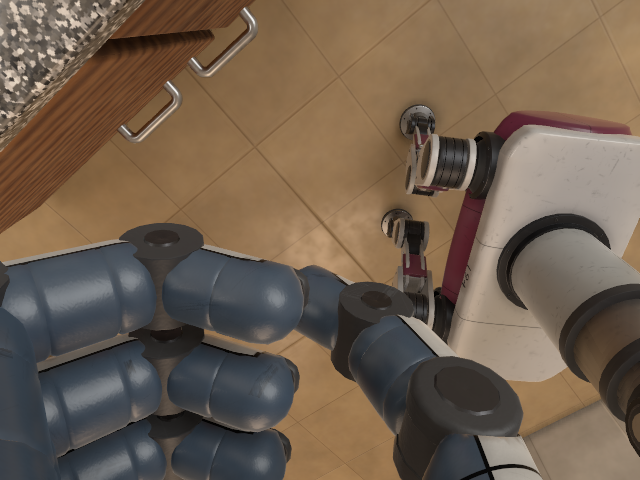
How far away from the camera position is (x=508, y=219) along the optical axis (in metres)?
0.780

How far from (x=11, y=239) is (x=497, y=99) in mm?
1495

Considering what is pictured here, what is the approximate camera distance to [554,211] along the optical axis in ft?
2.533

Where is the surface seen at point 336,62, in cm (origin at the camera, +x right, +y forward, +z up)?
(4.3, 118.8, 46.4)

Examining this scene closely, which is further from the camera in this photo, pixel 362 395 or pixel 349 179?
pixel 362 395

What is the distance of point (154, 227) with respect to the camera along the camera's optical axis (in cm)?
9.3

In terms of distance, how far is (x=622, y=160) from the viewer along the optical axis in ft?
2.407

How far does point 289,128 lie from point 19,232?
2.941 feet

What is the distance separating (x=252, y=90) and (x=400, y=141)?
430mm

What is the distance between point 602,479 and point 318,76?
5.206ft

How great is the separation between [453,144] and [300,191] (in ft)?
2.028

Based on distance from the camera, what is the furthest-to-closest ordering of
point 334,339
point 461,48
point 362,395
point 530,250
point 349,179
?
1. point 362,395
2. point 349,179
3. point 461,48
4. point 530,250
5. point 334,339

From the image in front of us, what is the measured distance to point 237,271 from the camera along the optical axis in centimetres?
8.3

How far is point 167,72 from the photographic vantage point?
95.7 cm

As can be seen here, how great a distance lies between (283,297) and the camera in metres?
0.081

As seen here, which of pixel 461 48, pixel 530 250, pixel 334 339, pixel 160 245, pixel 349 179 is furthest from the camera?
pixel 349 179

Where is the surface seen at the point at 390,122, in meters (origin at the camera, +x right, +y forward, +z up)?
(0.195, 1.257, 0.325)

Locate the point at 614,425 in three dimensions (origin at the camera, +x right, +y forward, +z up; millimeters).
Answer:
(1047, 1615, -659)

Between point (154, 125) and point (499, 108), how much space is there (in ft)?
3.111

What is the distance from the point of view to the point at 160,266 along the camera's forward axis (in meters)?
0.083

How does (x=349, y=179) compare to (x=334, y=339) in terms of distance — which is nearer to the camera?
(x=334, y=339)

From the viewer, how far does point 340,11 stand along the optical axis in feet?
3.725
